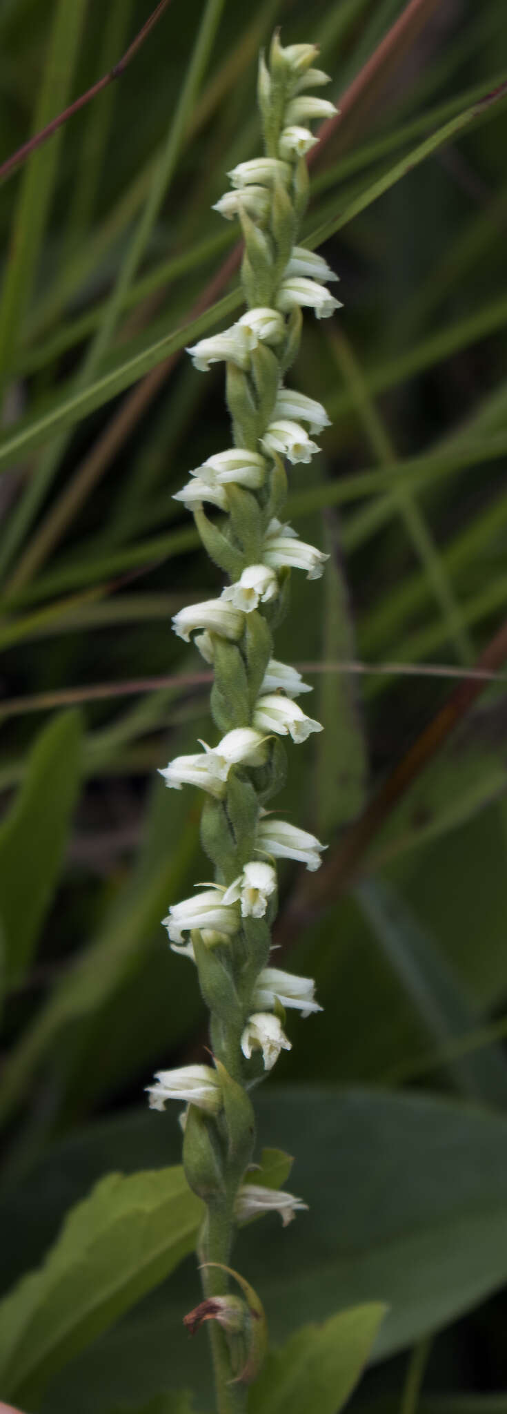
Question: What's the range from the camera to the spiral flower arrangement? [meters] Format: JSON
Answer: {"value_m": 0.136}

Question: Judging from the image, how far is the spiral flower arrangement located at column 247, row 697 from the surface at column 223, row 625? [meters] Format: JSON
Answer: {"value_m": 0.006}

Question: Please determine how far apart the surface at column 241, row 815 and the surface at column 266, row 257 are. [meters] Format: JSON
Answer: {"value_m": 0.045}

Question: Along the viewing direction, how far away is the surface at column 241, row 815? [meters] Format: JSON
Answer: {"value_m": 0.136}

